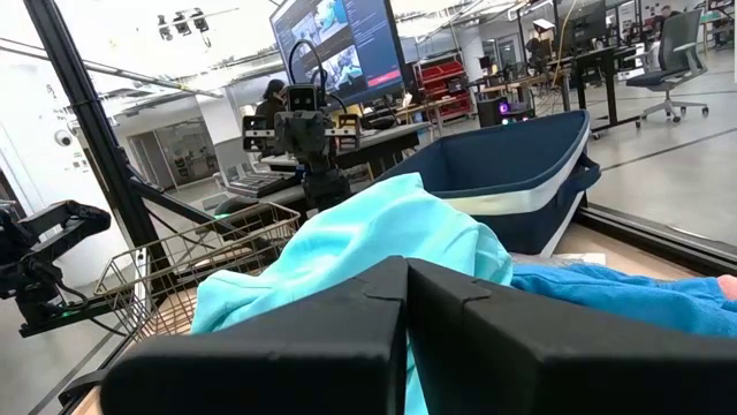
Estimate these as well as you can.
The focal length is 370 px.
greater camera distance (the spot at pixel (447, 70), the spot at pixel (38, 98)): The spot at pixel (447, 70).
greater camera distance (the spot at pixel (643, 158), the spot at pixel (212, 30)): The spot at pixel (212, 30).
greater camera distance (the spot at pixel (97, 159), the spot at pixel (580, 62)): The spot at pixel (580, 62).
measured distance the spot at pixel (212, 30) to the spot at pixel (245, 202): 4.4 m.
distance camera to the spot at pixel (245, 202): 1.1 m.
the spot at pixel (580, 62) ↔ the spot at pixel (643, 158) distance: 1.4 m.
